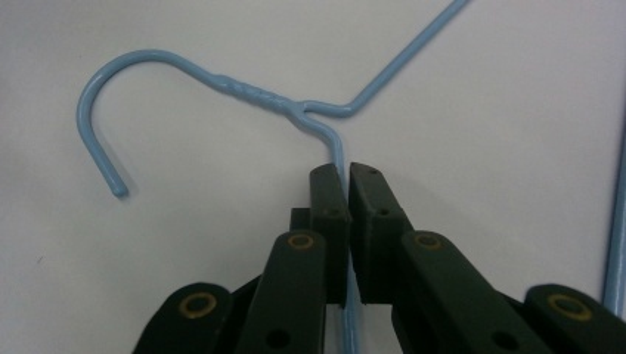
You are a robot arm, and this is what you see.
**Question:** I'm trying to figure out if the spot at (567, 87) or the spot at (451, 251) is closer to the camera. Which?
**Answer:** It looks like the spot at (451, 251) is nearer.

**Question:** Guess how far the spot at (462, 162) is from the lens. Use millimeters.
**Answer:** Looks like 117 mm.

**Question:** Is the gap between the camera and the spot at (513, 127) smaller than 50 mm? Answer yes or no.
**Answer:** no

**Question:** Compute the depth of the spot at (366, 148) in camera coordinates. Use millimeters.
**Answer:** 119 mm from the camera.

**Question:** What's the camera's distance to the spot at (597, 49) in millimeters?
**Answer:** Looks like 128 mm.

